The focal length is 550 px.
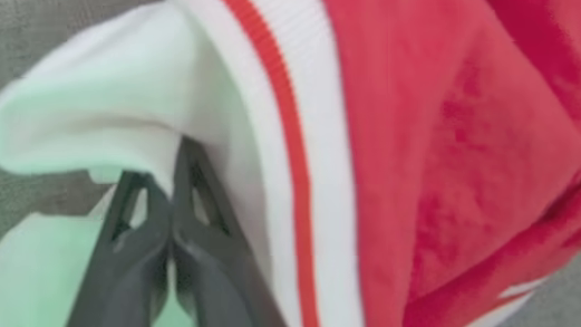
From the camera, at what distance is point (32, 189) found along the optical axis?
12.0cm

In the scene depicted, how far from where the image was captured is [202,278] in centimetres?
7.4

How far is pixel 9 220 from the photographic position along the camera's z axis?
11.9 centimetres

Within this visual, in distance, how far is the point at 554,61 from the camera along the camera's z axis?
172 mm

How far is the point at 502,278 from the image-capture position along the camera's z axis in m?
0.166

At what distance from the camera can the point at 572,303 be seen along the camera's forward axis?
0.653 feet

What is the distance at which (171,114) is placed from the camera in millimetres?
97

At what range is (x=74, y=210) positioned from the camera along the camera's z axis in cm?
12.4
